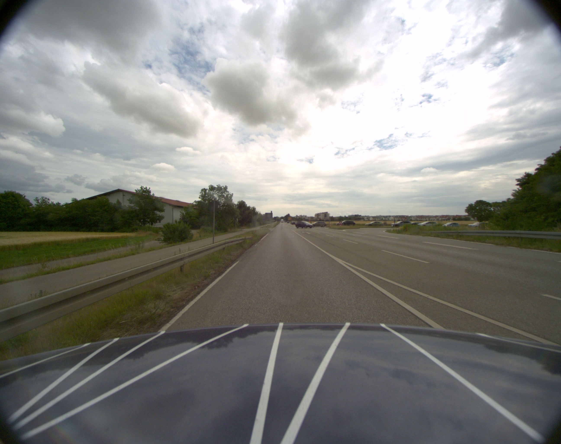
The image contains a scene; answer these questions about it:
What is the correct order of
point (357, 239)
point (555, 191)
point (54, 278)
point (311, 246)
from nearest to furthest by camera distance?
point (54, 278), point (311, 246), point (357, 239), point (555, 191)

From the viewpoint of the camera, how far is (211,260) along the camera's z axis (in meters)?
7.51

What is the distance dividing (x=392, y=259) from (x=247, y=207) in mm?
54134

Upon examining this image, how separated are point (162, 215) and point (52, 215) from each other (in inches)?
719

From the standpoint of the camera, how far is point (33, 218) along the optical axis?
3752 cm

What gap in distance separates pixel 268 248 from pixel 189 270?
6511mm

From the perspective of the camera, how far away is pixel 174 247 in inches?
603

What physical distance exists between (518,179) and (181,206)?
61.7 meters

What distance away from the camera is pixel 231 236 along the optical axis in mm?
24985

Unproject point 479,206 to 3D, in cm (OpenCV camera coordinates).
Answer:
(6027, -540, 5990)

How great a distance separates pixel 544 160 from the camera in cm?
1997

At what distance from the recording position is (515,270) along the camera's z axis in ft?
19.4

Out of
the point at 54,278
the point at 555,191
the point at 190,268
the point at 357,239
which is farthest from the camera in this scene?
the point at 555,191

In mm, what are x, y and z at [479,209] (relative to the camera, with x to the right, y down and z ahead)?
(59557, -4557, 59245)

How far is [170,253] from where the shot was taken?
12162 mm

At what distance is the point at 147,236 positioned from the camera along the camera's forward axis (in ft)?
98.9

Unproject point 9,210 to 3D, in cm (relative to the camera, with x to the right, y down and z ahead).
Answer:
(-4932, -251, 3572)

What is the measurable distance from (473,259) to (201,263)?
1032 cm

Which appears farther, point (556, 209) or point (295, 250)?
point (556, 209)

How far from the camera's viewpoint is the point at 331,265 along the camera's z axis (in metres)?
7.33

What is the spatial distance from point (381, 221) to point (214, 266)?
51295mm

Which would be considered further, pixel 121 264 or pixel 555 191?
pixel 555 191

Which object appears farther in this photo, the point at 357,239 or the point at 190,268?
the point at 357,239
